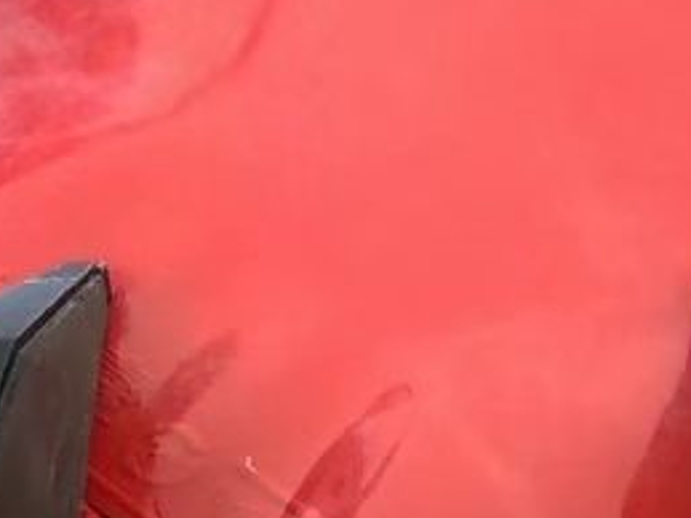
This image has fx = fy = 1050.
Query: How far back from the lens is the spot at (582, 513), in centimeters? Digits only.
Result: 11.4
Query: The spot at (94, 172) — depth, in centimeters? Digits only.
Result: 12.8
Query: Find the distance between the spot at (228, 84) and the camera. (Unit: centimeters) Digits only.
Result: 13.3
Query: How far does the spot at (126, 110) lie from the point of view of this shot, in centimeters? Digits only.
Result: 13.2
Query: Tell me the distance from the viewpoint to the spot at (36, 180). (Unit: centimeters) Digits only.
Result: 12.8
